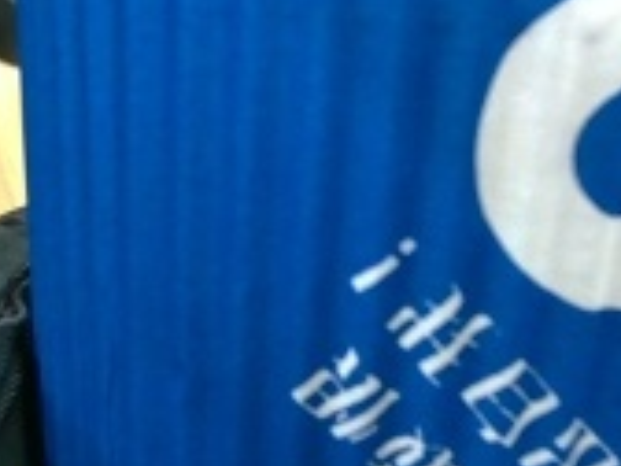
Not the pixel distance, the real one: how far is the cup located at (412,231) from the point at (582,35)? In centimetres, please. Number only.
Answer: 1.5
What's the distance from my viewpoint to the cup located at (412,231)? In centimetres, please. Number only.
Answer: 5.0
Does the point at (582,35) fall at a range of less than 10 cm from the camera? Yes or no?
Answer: yes
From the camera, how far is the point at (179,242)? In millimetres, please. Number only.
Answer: 55
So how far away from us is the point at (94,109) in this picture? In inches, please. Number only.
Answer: 2.2
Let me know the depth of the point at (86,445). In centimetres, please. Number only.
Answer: 6.6
